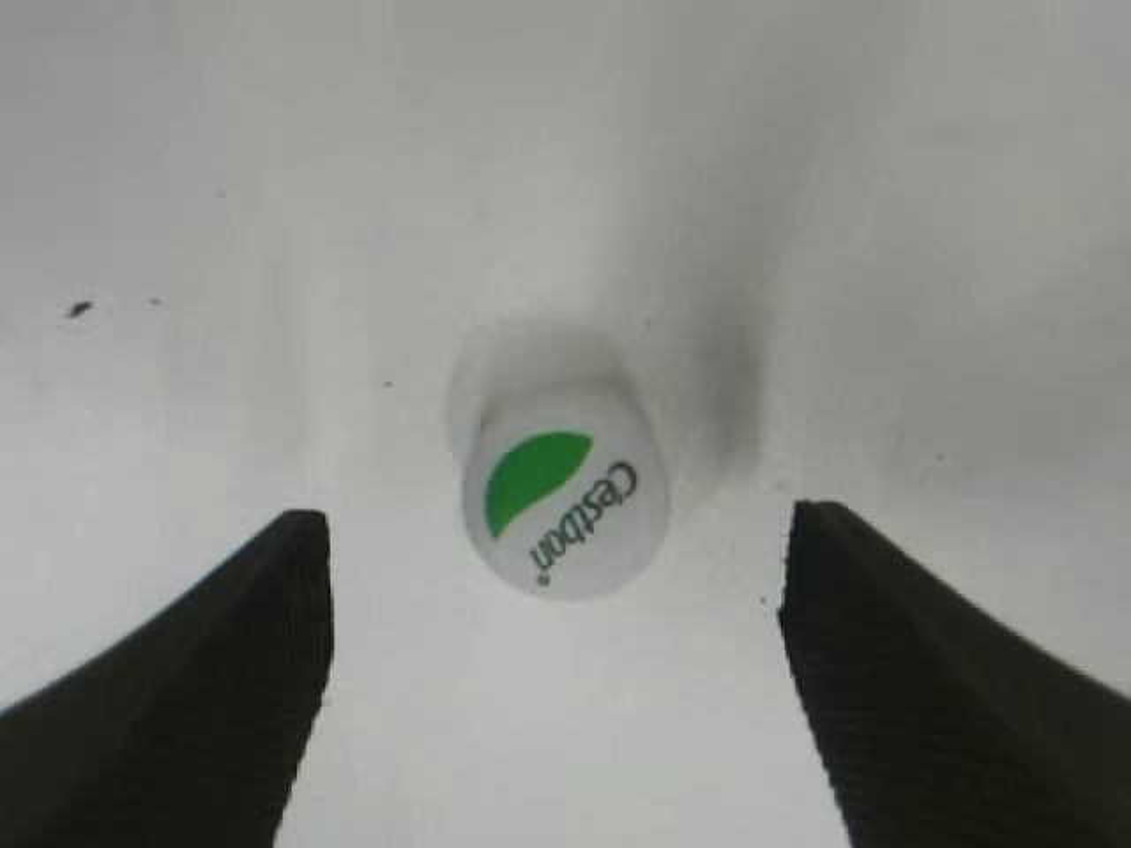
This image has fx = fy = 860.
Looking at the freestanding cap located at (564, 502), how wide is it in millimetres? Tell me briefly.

The width of the freestanding cap located at (564, 502) is 30 mm.

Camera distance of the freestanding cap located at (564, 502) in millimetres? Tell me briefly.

From the viewpoint of this photo, the freestanding cap located at (564, 502) is 122 mm away.

